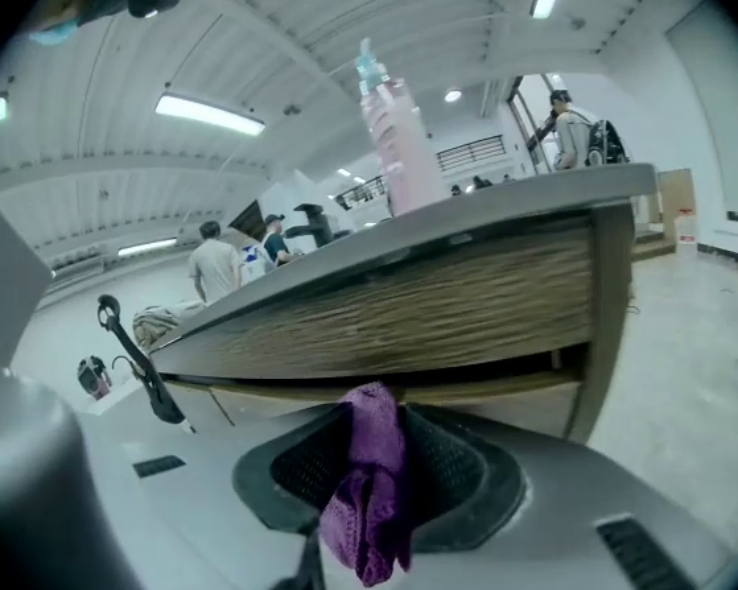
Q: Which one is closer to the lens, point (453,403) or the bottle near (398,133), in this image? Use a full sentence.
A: Between point (453,403) and the bottle near (398,133), the one that comes first in depth is point (453,403).
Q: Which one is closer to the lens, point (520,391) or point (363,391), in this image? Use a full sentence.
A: Between point (520,391) and point (363,391), the one that comes first in depth is point (520,391).
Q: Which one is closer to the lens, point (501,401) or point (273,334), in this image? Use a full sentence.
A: Between point (501,401) and point (273,334), the one that comes first in depth is point (501,401).
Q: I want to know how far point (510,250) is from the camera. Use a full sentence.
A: The camera sees point (510,250) at a depth of 5.5 centimeters.
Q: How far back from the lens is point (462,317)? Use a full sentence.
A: Measured from the camera, point (462,317) is 6.7 centimeters away.
